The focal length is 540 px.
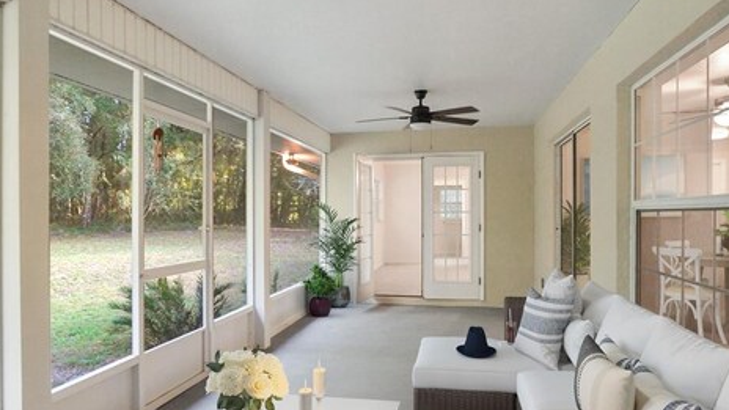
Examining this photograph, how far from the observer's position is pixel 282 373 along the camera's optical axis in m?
2.03

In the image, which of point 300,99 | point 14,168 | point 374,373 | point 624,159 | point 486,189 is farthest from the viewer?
point 486,189

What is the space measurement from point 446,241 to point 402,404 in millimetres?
4534

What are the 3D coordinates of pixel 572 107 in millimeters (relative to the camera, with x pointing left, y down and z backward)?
(-1920, -910, -5146)

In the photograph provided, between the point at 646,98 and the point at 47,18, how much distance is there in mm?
3534

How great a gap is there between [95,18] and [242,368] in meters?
2.16

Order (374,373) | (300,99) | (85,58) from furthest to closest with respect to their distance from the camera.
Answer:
(300,99) → (374,373) → (85,58)

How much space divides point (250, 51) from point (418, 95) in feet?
6.50

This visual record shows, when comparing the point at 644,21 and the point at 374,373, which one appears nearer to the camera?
the point at 644,21

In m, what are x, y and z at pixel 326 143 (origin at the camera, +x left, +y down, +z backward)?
(0.59, -0.93, -8.03)

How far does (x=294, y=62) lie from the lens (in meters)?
4.36

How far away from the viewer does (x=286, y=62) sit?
436 cm

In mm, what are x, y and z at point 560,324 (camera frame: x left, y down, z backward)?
(-1129, 693, -3248)

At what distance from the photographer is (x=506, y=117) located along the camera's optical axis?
7.09 m

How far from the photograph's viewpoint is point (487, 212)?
26.0 feet

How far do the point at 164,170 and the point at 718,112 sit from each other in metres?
3.35

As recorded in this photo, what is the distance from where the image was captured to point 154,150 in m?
3.73

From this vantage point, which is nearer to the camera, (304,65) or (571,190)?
(304,65)

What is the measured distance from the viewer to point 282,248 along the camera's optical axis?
21.3ft

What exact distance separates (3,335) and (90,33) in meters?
1.63

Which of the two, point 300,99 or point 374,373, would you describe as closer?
point 374,373

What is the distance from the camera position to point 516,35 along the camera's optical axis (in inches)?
150

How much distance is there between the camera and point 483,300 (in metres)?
7.93
